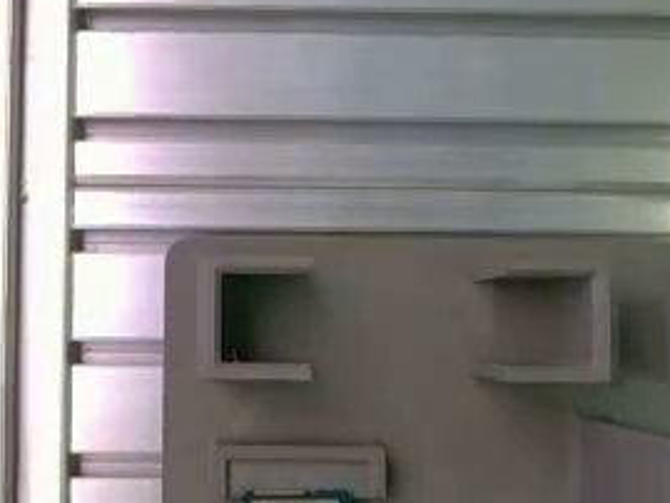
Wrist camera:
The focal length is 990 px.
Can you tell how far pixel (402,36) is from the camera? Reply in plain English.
It's about 367 millimetres away.
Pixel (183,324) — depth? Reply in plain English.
Pixel (183,324) sits about 344 millimetres away.
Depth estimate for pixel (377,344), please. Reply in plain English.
It's roughly 351 millimetres from the lens.
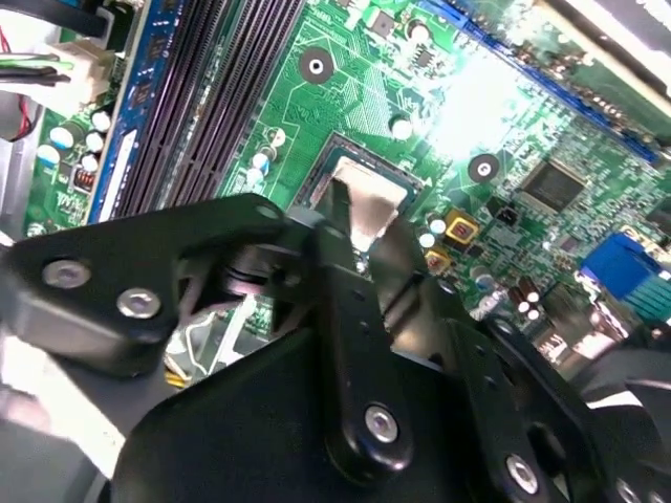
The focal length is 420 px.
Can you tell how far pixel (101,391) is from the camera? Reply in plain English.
It's about 63 millimetres away.
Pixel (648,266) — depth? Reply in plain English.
Pixel (648,266) sits about 162 millimetres away.
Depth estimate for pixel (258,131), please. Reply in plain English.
It's roughly 156 millimetres from the lens.
